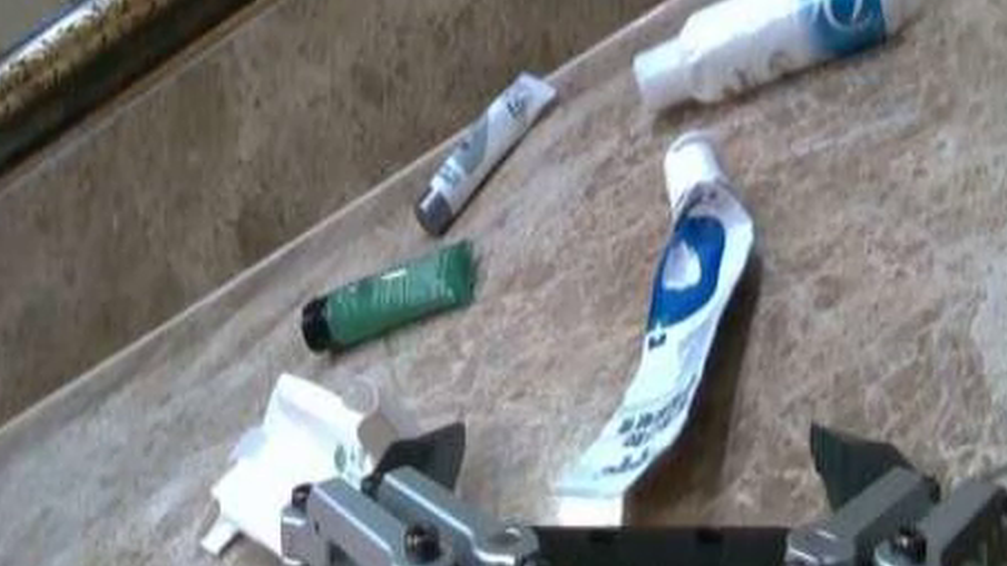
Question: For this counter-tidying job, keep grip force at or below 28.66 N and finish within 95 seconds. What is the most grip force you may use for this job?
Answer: I may use at most 28.66 N of grip force.

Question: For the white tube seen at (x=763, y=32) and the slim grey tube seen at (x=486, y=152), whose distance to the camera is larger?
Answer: The slim grey tube

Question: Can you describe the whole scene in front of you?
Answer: I see several tubes and containers scattered on a mottled brown and beige surface with a raised edge behind it. There is a green tube with a black cap, a slim white and grey tube, a crumpled white and blue tube, and a white and blue container at the top right. A crumpled-looking white item lies at the lower left, near one of my jaws.

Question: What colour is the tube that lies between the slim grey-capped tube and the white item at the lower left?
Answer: Green

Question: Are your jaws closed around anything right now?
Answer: No, they are open.

